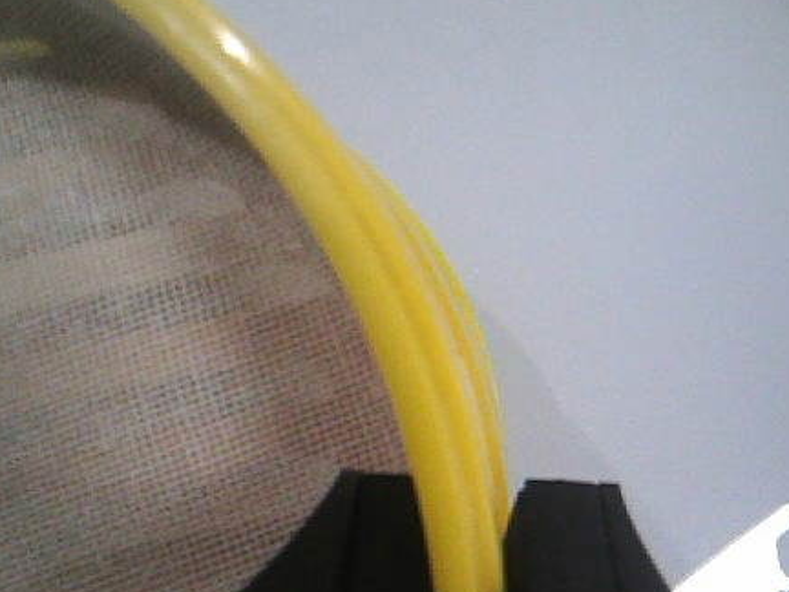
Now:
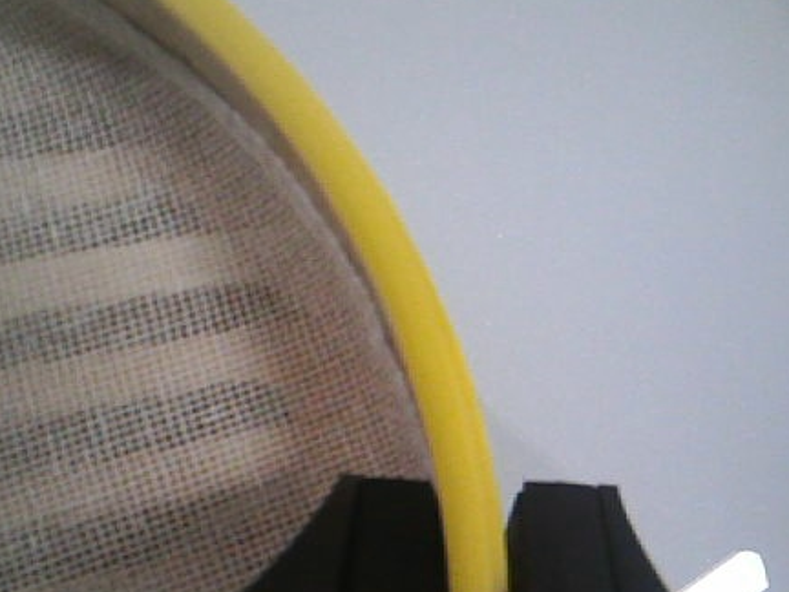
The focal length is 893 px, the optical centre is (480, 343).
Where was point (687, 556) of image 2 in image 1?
[727, 456]
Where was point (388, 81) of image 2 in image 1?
[453, 62]
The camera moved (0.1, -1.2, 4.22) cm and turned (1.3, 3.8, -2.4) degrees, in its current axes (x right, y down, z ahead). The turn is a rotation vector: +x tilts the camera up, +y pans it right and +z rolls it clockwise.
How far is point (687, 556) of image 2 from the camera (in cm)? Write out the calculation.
In image 1: (727, 456)
Lens distortion: small
Without the rotation = (727, 456) rotated by (-1.3, -3.8, 2.4) degrees = (660, 484)
Parallax in y = 484 - 556 = -72 px
Pixels from centre = 484 - 343 = 141 px
Depth = (focal length * move down - pixels from centre * move ahead) / parallax = (893 * (-1.2) - 141 * 4.22) / (-72) = (-1071.6 - 595.02) / (-72) = -1666.62 / (-72) = 23.1 cm
